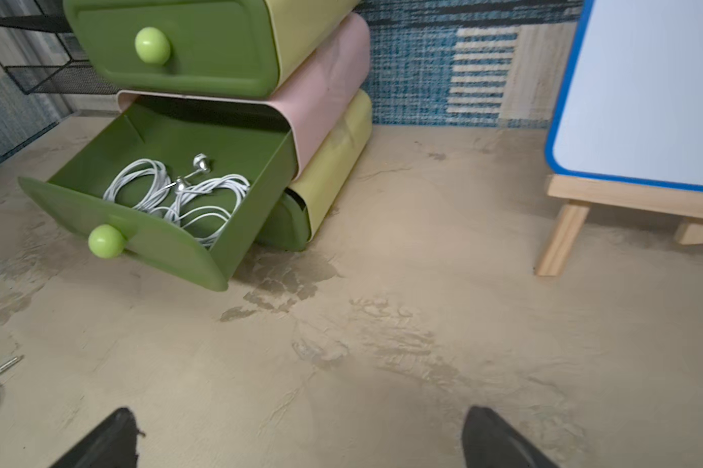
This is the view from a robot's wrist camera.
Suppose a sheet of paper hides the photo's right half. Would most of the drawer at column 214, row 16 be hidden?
No.
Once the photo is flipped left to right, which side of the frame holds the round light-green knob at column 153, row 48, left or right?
Right.
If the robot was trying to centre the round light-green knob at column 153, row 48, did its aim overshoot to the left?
No.
